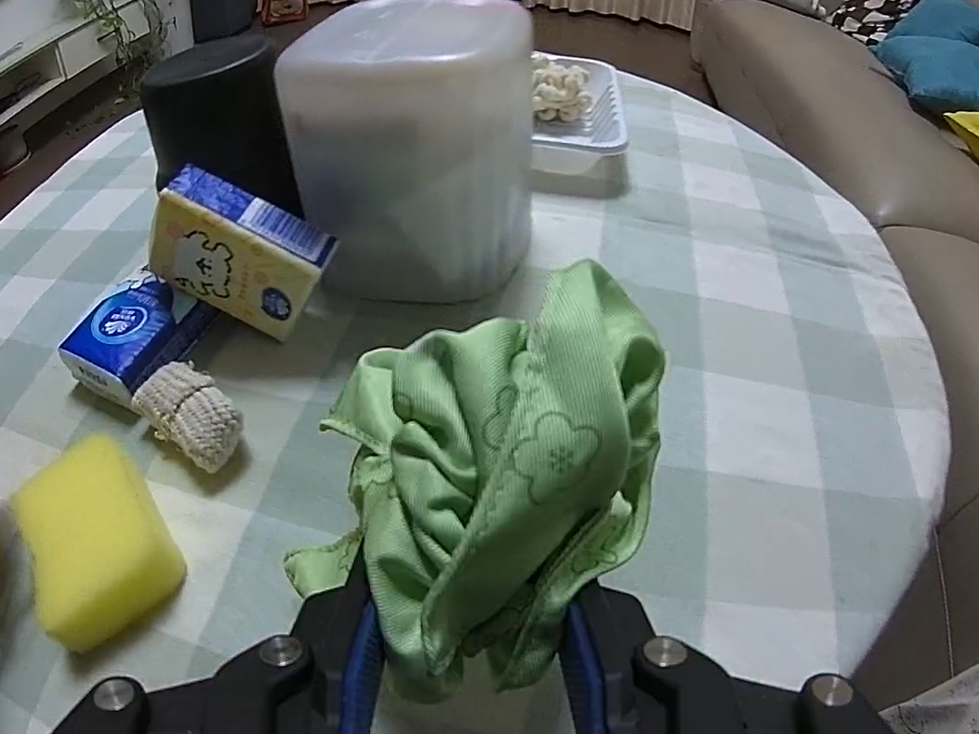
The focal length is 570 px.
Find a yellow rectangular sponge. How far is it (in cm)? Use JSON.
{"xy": [94, 538], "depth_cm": 15.4}
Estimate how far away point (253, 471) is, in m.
0.20
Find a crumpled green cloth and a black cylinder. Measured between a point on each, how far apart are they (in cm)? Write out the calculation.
Crumpled green cloth: pixel (512, 462), depth ≈ 8.7 cm
Black cylinder: pixel (216, 111), depth ≈ 20.2 cm
Difference across the image ≈ 17.5 cm
Depth difference = 20.2 - 8.7 = 11.5 cm
Total distance = sqrt(difference across the image^2 + depth difference^2) = sqrt(17.5^2 + 11.5^2) = 20.9 cm
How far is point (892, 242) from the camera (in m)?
0.56
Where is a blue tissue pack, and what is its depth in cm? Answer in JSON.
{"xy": [125, 336], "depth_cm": 21.4}
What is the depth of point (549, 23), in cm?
217.8
